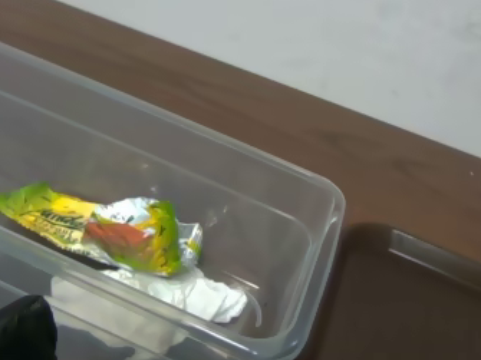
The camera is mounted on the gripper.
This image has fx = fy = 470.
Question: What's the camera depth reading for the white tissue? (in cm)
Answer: 27.8 cm.

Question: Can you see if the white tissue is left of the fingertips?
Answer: Yes.

